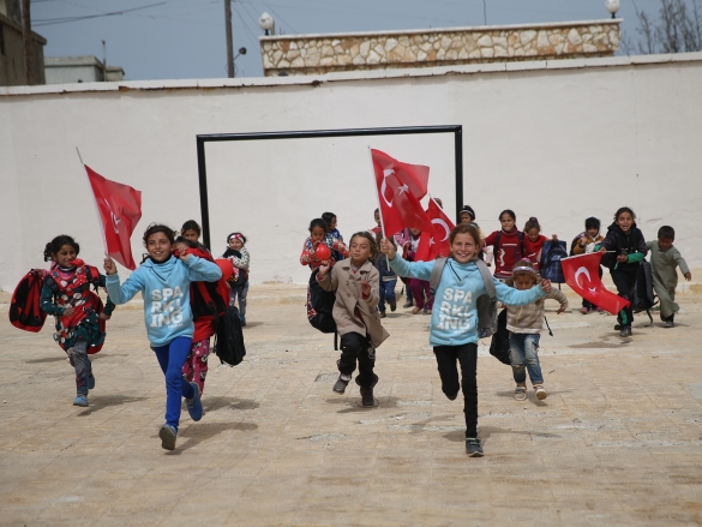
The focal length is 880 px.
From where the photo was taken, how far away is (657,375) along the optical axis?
28.3 feet

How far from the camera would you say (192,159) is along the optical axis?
17.6 m

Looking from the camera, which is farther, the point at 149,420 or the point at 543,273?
the point at 543,273

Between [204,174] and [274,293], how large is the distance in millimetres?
4987

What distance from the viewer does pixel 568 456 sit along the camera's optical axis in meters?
5.84

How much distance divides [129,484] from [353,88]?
42.6ft

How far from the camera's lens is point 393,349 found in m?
10.8

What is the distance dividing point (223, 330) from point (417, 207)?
208 cm

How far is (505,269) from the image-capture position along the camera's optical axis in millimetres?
11763

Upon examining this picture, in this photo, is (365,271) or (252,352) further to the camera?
(252,352)

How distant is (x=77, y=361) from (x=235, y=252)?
496 centimetres

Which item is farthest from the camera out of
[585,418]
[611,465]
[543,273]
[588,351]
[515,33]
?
[515,33]

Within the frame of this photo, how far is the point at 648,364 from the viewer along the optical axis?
926 cm

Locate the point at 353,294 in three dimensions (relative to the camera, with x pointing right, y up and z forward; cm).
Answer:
(2, -27, 749)

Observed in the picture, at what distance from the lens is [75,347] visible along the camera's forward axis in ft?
26.5

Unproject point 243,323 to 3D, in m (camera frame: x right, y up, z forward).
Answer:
(-1.63, -0.91, 13.26)

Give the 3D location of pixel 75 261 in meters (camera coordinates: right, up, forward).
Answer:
(-2.59, 0.02, 8.25)

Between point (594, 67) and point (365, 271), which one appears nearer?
point (365, 271)

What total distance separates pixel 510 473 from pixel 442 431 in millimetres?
1224

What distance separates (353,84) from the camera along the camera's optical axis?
17438 mm

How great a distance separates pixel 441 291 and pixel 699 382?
10.9 feet

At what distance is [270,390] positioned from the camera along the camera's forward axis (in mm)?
8550

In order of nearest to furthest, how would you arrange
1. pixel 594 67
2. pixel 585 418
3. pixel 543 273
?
1. pixel 585 418
2. pixel 543 273
3. pixel 594 67
